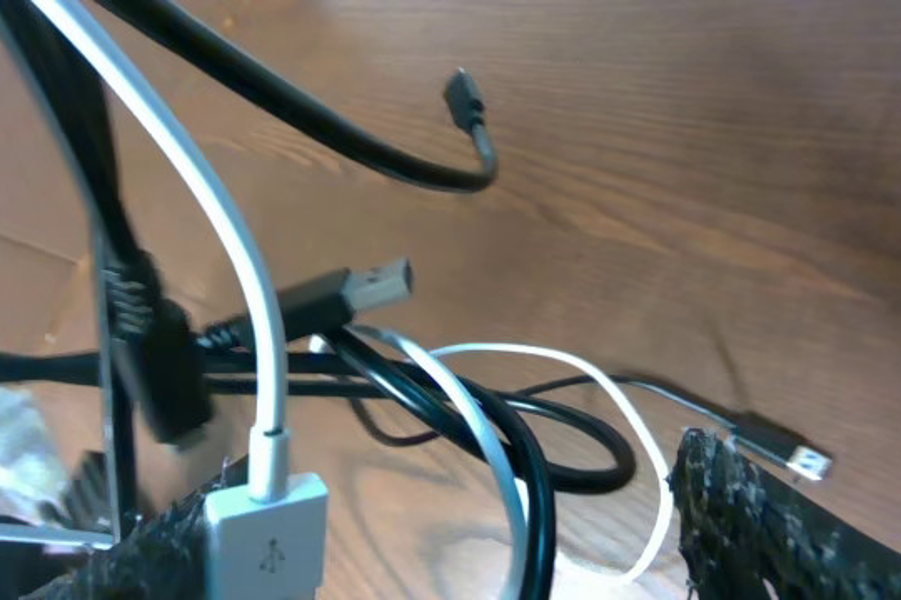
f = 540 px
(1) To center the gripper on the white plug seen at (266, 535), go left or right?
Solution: left
